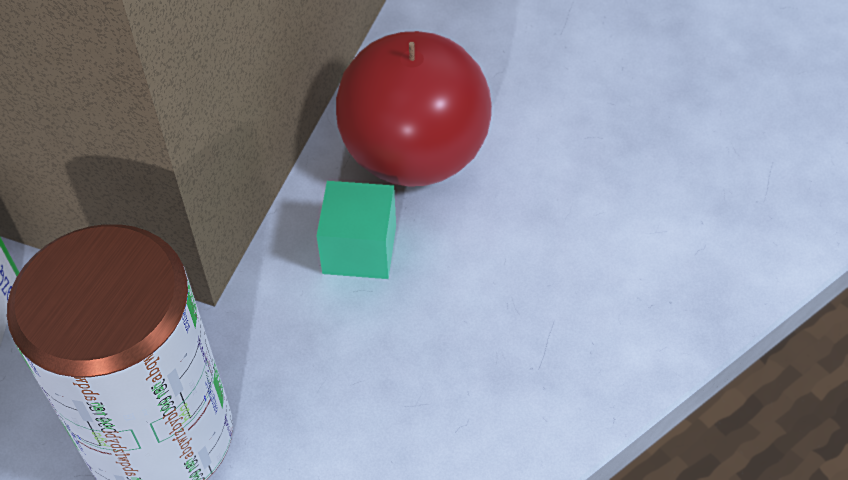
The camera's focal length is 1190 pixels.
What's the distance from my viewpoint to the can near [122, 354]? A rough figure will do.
42 cm
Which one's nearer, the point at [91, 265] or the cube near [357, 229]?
the point at [91, 265]
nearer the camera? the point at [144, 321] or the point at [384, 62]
the point at [144, 321]
